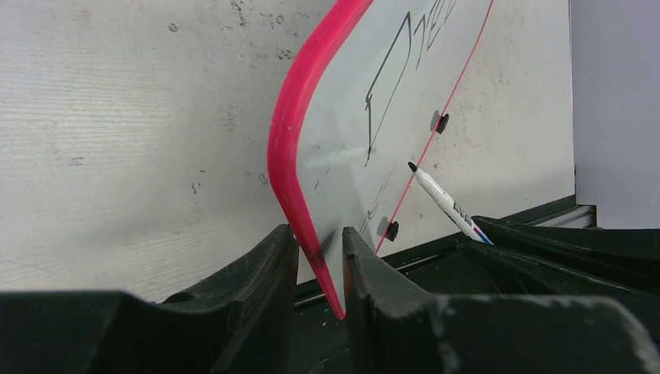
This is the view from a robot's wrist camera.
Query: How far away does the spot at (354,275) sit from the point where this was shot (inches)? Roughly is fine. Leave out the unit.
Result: 4
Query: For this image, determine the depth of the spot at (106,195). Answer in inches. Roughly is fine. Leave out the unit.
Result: 10
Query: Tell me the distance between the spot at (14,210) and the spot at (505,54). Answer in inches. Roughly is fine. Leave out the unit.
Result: 25
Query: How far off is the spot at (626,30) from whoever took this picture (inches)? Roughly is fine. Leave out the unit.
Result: 27
